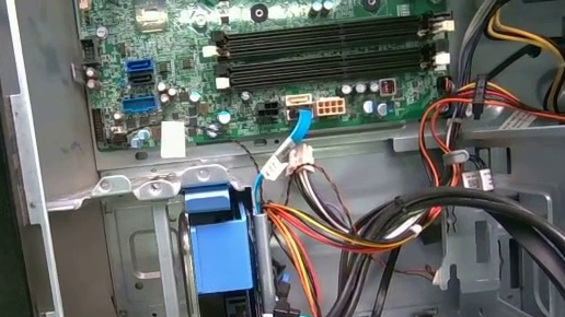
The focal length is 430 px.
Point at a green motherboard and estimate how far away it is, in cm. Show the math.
Position in the image: (218, 32)
Edge pixels: (81, 40), (436, 17)
Apparent size = √((436 - 81)² + (40 - 17)²) = 356 px
Real size ≈ 23.0 cm
Distance from the camera = focal length × real size / apparent size = 430 × 23.0 / 356 = 27.8 cm
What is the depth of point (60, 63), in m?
0.254
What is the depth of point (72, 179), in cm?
25.3
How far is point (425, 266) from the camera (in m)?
0.326
